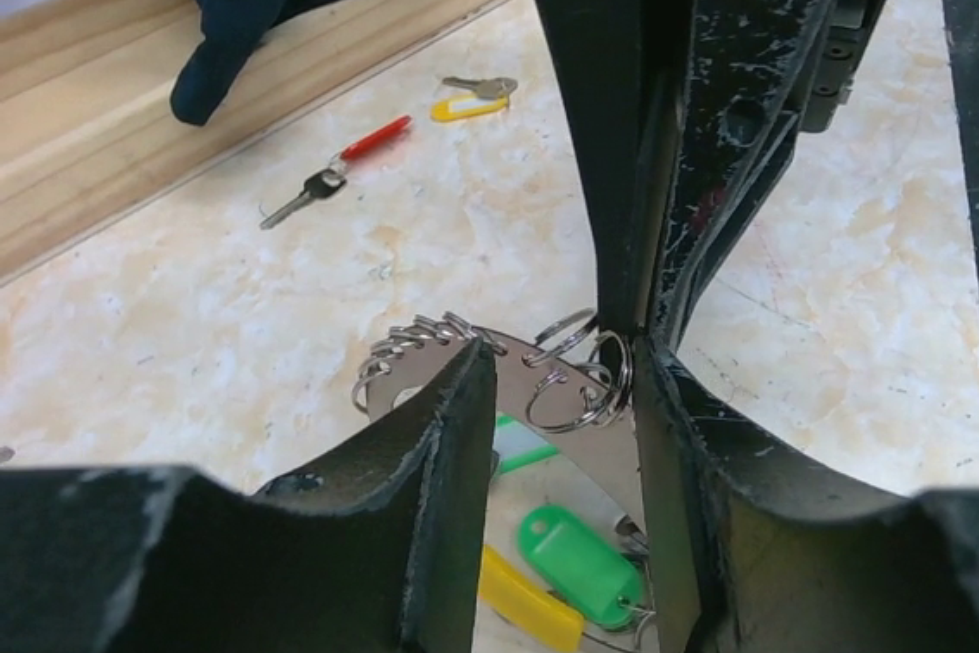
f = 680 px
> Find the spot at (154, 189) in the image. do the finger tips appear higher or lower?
Lower.
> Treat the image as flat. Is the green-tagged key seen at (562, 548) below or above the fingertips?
Below.
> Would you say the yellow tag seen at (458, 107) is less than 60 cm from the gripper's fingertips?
Yes.
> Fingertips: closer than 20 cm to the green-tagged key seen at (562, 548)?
Yes.
